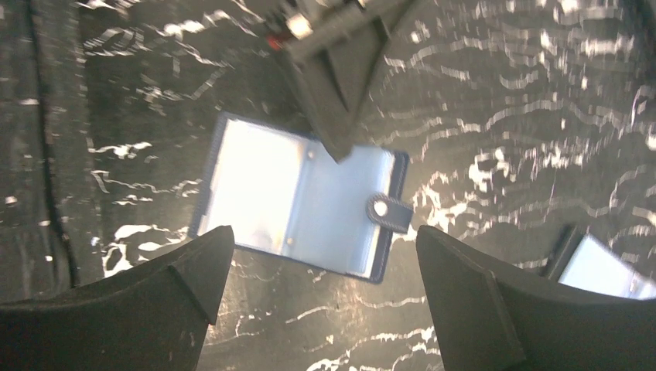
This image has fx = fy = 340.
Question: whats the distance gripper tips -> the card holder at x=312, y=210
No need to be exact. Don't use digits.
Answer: thirteen centimetres

